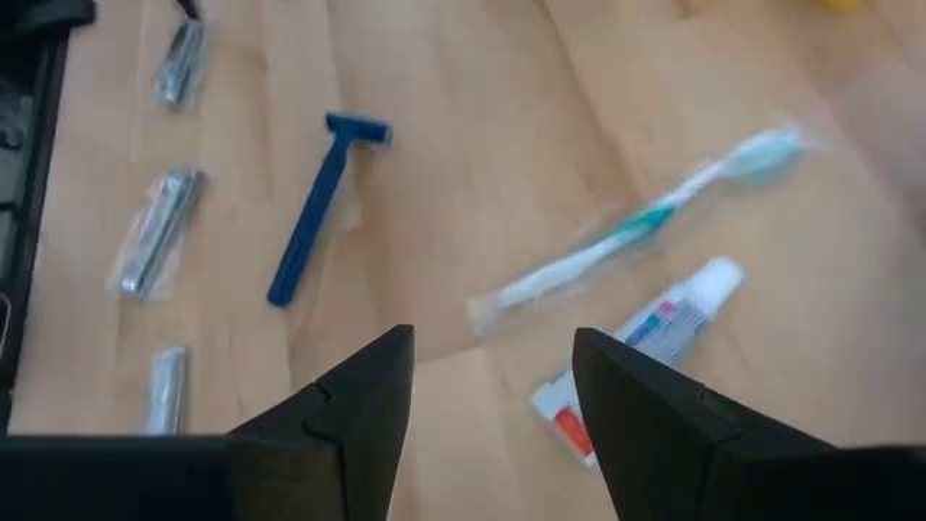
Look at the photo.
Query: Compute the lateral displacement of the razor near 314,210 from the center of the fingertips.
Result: Left: 8.6 centimeters
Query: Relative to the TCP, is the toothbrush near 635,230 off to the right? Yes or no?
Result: Yes
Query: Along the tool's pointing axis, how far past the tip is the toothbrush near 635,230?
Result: 11.6 centimeters
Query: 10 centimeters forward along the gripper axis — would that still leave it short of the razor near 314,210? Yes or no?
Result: Yes
